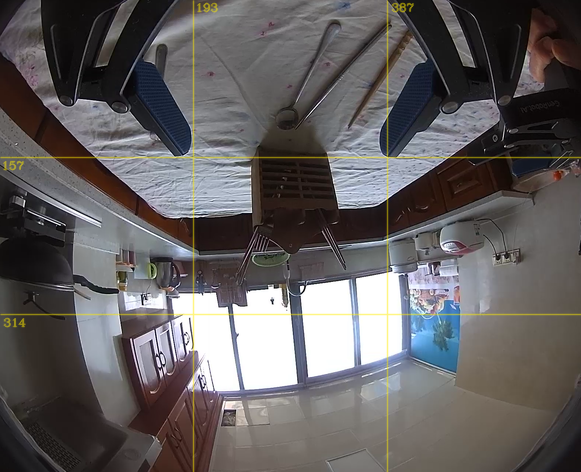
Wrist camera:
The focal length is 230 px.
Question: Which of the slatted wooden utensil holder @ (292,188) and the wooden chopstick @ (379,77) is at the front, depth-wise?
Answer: The wooden chopstick.

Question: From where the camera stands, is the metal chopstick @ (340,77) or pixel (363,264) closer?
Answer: The metal chopstick @ (340,77).

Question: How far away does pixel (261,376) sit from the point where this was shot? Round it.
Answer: About 2.1 meters.

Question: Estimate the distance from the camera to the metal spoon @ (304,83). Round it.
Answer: About 0.2 meters.

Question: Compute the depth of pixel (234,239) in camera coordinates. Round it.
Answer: About 1.5 meters.

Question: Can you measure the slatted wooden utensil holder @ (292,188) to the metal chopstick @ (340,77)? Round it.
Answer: About 0.2 meters.

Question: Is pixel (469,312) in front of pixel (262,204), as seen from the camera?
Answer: No.

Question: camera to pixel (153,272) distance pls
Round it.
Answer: About 1.3 meters.

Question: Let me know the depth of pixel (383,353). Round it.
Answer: About 2.4 meters.

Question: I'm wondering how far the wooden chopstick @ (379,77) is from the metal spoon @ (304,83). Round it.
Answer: About 0.1 meters.

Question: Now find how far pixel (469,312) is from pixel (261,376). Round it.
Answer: About 2.1 meters.

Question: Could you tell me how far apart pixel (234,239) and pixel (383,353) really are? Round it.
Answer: About 2.2 meters.

